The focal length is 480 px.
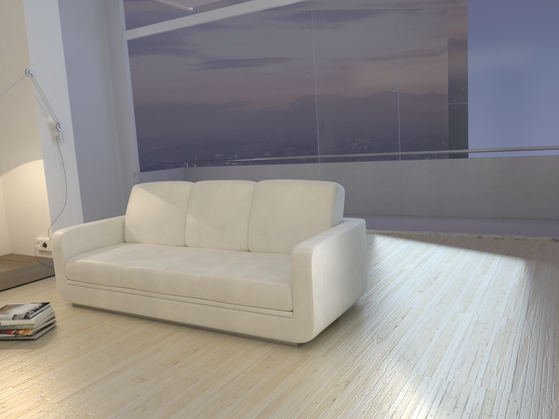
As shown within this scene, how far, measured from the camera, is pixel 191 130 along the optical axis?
424 inches

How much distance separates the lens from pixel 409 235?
540 centimetres

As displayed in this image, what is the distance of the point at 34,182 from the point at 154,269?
2.16 metres

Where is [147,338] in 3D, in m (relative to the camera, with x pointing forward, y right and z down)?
(2.89, -0.79, 0.77)

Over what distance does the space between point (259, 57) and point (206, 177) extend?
157 inches

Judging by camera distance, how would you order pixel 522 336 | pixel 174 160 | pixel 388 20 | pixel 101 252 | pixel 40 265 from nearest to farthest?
1. pixel 522 336
2. pixel 101 252
3. pixel 40 265
4. pixel 388 20
5. pixel 174 160

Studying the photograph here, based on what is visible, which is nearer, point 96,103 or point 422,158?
point 422,158

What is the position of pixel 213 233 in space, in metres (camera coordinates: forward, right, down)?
(3.49, -0.47, 0.17)

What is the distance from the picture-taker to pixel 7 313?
3.02m

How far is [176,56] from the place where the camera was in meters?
10.5

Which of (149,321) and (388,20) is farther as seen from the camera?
(388,20)

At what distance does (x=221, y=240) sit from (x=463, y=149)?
293cm

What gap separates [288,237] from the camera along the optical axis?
3.18m

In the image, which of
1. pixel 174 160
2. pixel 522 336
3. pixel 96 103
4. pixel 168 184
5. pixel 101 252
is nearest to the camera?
pixel 522 336

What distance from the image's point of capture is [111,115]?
7.40 m

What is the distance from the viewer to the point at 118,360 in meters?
2.61

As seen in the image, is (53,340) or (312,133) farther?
(312,133)

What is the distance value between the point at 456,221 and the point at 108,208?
5.01 metres

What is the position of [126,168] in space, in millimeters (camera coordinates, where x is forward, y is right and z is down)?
(7512, -2368, -631)

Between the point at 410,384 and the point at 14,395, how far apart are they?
1855 millimetres

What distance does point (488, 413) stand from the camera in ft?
6.30

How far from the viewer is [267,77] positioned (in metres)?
10.9

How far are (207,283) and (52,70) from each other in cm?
288
